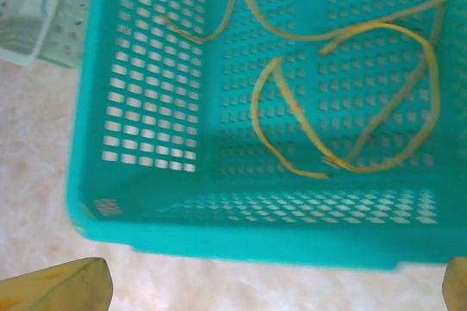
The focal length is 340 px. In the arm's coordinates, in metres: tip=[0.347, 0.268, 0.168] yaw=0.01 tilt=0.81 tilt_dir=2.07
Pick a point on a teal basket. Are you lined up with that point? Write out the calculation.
Teal basket: pixel (258, 229)
Spot straight below the gripper: (332, 259)
Offset right in the picture ≈ -0.034 m
Offset up in the picture ≈ 0.012 m
Picture right, in the arm's axes = (cos(yaw), sin(yaw)) = (cos(0.01), sin(0.01)) = (1.000, 0.010)
Picture up, in the arm's axes = (-sin(yaw), cos(yaw)) = (-0.010, 1.000)
Move = offset right * picture right + offset up * picture up = -0.034 * (1.000, 0.010) + 0.012 * (-0.010, 1.000) = (-0.034, 0.012) m
Target = tip + move = (0.347, 0.268) + (-0.034, 0.012) = (0.313, 0.280) m
Length of the move = sqrt((-0.034)^2 + 0.012^2) = 0.036 m
Lined up (within 0.02 m)? 0.036 >= 0.02, so no
